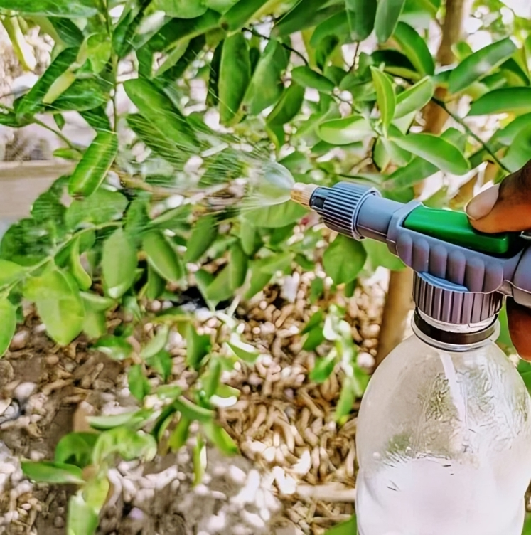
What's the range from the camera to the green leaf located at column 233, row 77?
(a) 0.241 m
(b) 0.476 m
(b) 0.476 m
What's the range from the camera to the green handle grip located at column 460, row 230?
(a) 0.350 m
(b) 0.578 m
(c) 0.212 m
(a) 0.350 m
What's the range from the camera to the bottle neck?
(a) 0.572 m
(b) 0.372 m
(b) 0.372 m
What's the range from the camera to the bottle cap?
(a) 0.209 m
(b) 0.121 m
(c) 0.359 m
(c) 0.359 m
